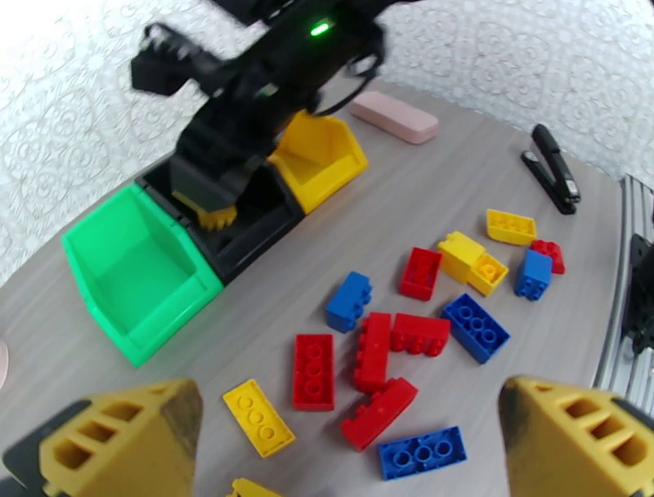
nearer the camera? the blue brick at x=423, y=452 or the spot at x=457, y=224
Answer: blue brick at x=423, y=452
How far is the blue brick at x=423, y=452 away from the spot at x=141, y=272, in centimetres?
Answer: 35.2
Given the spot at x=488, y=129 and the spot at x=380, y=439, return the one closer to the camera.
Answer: spot at x=380, y=439
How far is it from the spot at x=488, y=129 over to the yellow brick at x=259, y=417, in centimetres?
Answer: 58.4
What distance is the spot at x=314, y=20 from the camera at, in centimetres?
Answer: 16.3
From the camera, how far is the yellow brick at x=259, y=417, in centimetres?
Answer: 24.3
